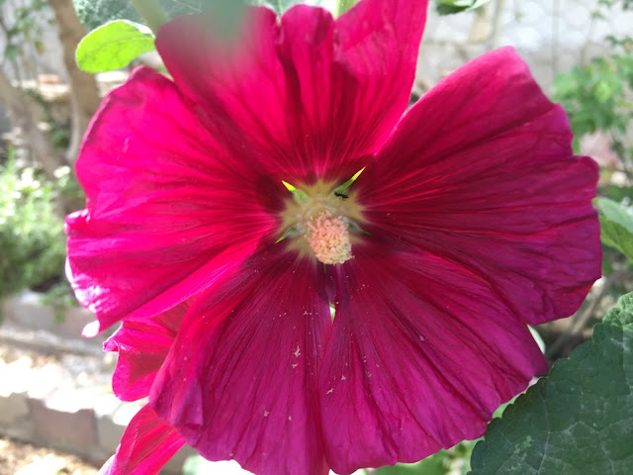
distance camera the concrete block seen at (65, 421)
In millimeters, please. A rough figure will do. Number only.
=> 1378
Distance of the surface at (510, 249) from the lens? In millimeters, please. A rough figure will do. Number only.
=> 327
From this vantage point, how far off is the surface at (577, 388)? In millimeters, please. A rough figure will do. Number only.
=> 324
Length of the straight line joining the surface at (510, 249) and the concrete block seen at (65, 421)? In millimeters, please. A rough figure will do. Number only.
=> 1164
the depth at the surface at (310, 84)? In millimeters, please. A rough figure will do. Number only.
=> 300
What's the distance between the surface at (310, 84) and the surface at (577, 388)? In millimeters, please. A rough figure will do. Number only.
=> 136
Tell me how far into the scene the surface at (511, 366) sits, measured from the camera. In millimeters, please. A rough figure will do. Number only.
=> 328
